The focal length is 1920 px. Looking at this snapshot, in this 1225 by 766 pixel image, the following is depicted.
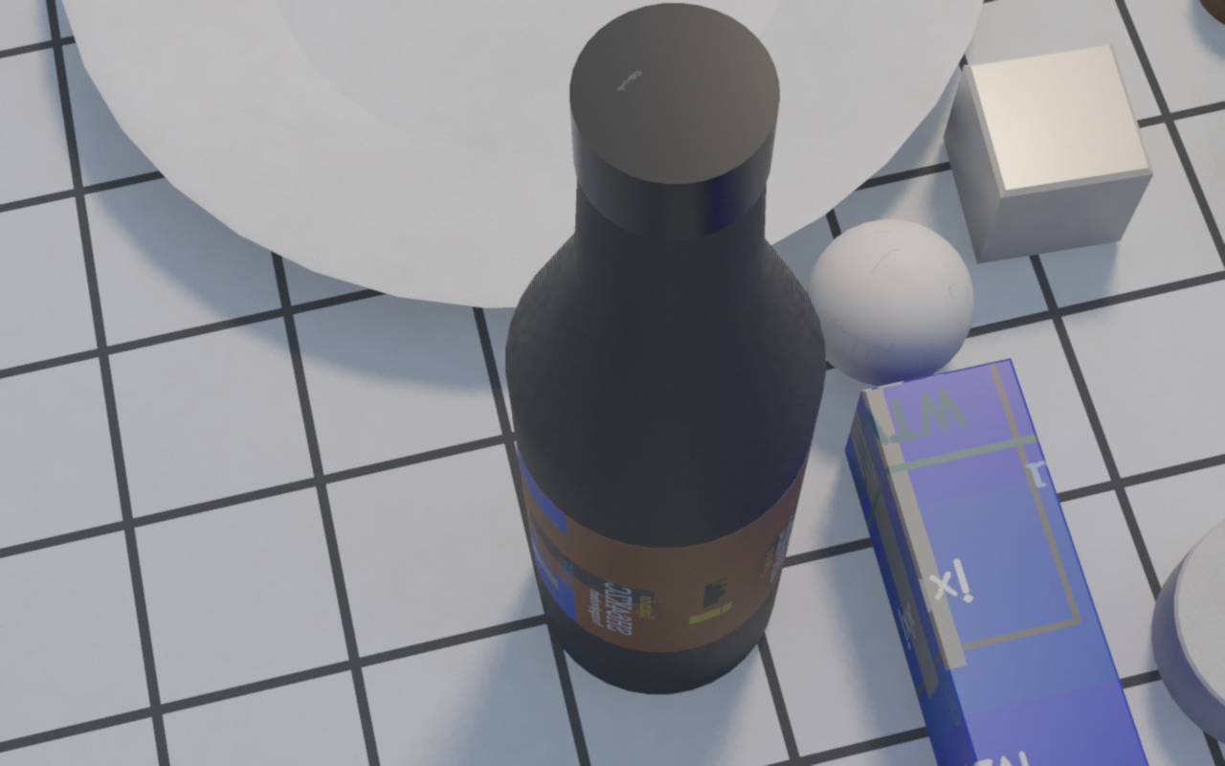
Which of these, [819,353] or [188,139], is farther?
[188,139]

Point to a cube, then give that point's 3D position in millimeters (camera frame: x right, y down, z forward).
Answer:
(1045, 152), at (110, -58, 487)

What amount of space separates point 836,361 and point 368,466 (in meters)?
0.124

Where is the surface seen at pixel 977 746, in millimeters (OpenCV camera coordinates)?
(81, 80, 426)

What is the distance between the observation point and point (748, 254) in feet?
0.985

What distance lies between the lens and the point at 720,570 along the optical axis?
388mm

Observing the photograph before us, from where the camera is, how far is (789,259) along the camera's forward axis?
20.49 inches

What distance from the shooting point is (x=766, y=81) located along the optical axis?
0.897ft

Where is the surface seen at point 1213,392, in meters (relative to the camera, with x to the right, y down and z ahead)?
(0.158, 0.002, 0.504)

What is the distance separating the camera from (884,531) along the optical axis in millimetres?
468

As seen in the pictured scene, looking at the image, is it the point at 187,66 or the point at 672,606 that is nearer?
the point at 672,606

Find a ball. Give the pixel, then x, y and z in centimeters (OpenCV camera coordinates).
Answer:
(891, 302), at (6.8, -2.0, 47.0)

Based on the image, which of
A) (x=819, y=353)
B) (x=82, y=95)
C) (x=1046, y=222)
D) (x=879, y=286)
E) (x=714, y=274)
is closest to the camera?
(x=714, y=274)

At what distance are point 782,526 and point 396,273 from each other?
147mm

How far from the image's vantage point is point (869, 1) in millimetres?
538

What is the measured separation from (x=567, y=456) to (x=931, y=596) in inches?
5.08

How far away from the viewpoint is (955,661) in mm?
433

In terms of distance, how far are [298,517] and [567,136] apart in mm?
129

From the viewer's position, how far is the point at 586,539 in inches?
14.81
